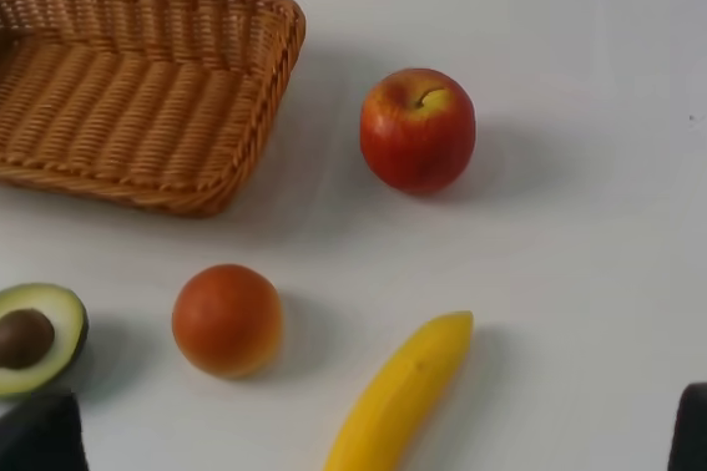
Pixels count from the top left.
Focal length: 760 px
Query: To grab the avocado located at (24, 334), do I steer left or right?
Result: Left.
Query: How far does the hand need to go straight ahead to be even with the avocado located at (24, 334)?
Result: 288 millimeters or so.
